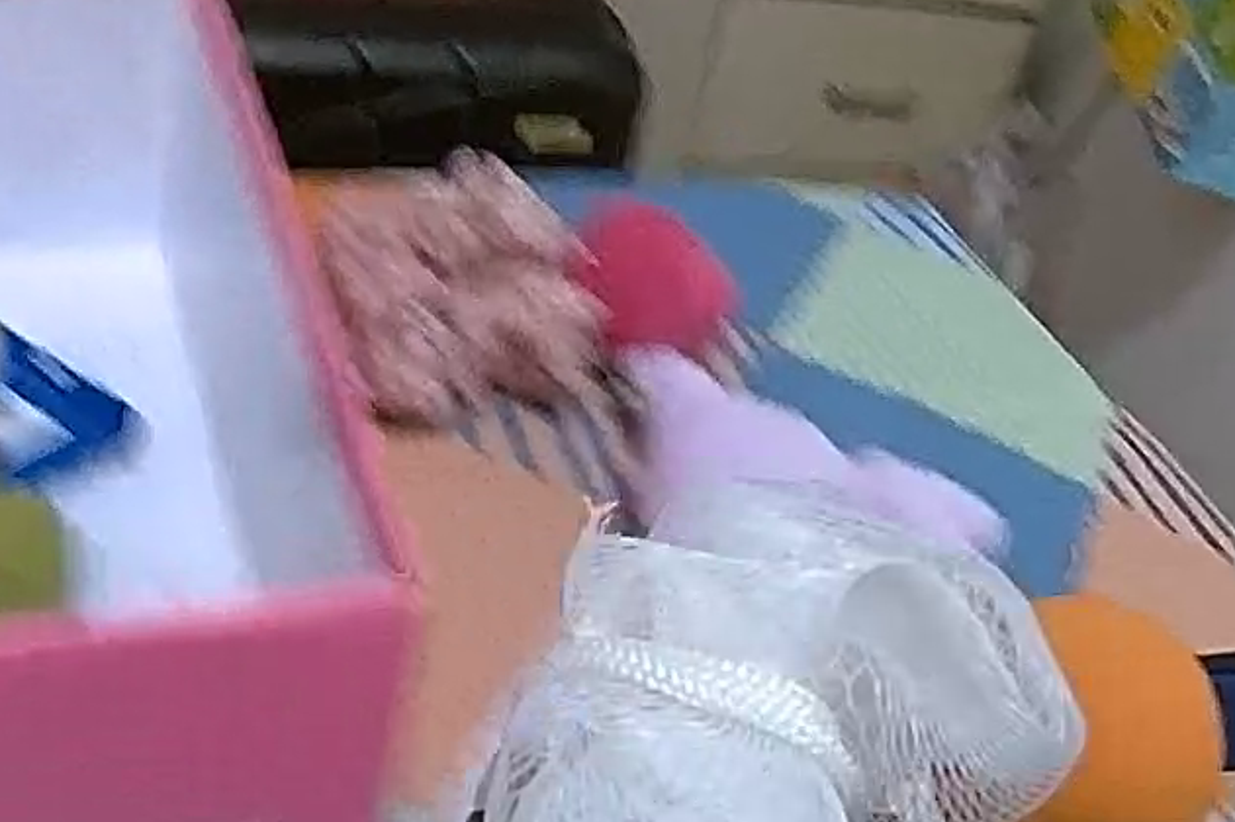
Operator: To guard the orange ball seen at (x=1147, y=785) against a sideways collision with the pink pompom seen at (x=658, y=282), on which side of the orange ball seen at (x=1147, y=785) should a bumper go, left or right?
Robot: left
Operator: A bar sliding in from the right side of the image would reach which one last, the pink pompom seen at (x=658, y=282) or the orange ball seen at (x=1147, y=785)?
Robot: the pink pompom
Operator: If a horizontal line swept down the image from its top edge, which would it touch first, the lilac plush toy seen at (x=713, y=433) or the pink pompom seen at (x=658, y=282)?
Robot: the pink pompom
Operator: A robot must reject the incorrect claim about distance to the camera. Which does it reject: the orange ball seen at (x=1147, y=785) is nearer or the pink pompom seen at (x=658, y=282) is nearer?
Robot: the pink pompom is nearer
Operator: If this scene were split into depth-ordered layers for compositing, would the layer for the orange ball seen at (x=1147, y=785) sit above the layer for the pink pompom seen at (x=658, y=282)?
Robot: yes
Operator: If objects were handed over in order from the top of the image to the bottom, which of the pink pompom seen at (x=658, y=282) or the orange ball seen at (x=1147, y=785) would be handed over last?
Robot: the orange ball
